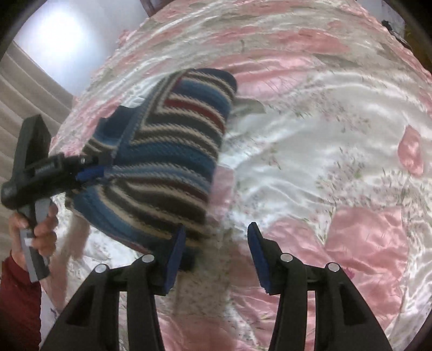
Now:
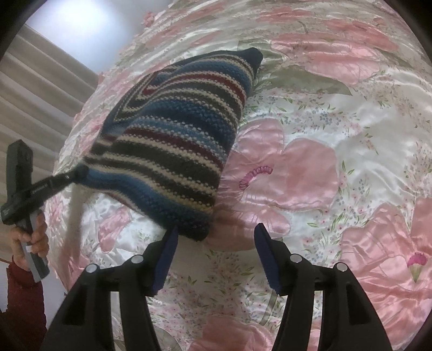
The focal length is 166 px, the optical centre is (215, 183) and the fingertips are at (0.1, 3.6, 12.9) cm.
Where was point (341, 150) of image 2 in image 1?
[240, 170]
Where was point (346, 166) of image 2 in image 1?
[242, 185]
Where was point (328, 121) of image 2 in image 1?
[232, 144]
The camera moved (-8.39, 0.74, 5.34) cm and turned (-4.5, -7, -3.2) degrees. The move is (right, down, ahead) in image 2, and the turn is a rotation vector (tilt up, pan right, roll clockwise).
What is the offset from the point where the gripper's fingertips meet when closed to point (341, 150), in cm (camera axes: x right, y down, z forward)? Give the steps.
In image 1: (240, 170)
Lens distortion: too large to triangulate
Depth ≈ 14.2 cm
Right of the camera ≈ 14.0 cm
Down from the camera ≈ -3.7 cm
From the fingertips = (right, down, depth) − fingertips = (14.0, -3.7, 14.2) − (0.1, 3.6, 12.9) = (13.9, -7.3, 1.3) cm
Between the fingers? no
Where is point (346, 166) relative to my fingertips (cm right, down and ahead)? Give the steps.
In image 1: (242, 185)
Lens distortion: too large to triangulate
Depth ≈ 13.4 cm
Right of the camera ≈ 13.8 cm
Down from the camera ≈ -1.8 cm
From the fingertips = (right, down, depth) − fingertips = (13.8, -1.8, 13.4) − (0.1, 3.6, 12.9) = (13.7, -5.4, 0.5) cm
Between the fingers? no
